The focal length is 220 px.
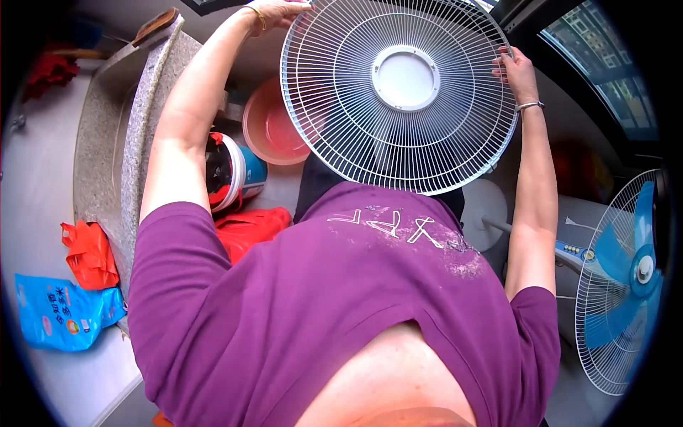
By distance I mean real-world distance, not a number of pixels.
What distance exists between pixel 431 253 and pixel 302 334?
0.146 meters

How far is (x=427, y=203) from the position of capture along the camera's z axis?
34.5cm

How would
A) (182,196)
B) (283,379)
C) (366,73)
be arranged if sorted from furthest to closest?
(366,73), (182,196), (283,379)

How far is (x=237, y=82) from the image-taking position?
3.068 feet

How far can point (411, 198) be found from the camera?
1.114ft

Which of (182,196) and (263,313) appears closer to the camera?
(263,313)

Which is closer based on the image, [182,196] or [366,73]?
[182,196]

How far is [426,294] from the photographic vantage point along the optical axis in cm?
17.1

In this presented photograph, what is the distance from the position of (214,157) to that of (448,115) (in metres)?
0.717

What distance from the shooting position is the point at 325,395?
0.108 meters

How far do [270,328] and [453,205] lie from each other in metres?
0.464

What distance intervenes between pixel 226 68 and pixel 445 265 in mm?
355

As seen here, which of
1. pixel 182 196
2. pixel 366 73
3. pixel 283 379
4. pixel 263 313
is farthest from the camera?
pixel 366 73

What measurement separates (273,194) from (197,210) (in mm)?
940

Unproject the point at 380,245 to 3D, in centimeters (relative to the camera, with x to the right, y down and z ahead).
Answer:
(4.3, 2.4, 19.8)

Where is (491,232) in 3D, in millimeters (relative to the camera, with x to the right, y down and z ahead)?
(779, 64, 877)

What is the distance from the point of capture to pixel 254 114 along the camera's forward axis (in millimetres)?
879

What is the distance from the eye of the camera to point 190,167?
0.190 m

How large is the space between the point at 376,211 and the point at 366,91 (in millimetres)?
254

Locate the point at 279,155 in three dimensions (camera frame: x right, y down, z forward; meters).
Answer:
(-0.259, -0.308, 1.011)

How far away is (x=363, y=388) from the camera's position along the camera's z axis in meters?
0.116

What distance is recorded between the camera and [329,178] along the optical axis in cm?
45.0
